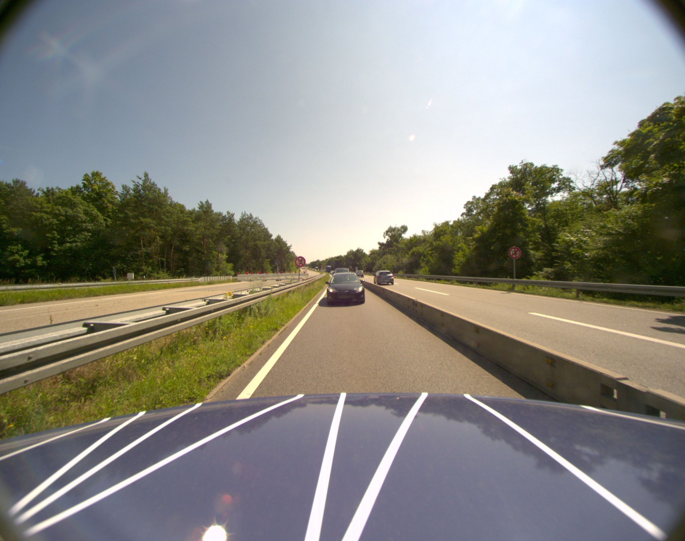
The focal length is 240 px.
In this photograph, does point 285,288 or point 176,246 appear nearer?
point 285,288

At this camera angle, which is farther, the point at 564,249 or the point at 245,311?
the point at 564,249

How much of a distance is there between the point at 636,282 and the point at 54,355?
1852 centimetres

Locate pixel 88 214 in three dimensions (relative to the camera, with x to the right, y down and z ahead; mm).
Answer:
(-34997, -8027, 32980)

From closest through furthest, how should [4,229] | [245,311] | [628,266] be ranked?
[245,311] → [628,266] → [4,229]

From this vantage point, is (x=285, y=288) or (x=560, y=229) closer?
(x=285, y=288)

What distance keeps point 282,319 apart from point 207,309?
2308mm

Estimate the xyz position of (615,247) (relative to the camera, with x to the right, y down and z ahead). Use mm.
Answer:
(13337, -1240, 11807)

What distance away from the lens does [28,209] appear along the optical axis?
28.7 meters

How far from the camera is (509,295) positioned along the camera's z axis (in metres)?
13.7

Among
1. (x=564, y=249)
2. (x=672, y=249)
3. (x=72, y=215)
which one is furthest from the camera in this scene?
(x=72, y=215)

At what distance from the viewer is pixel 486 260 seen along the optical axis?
84.4 feet

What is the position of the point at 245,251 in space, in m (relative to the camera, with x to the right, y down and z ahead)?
(-23.32, -5.10, 56.95)

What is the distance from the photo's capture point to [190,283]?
23892 millimetres

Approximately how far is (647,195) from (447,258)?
2418 centimetres

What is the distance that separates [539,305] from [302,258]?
12873 millimetres

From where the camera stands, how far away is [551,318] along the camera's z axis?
7.42 metres

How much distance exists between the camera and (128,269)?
1500 inches

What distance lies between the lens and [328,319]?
329 inches

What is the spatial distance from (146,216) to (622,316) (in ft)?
146

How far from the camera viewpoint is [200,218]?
43690 millimetres

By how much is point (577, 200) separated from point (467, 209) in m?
17.1

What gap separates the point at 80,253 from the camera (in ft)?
104
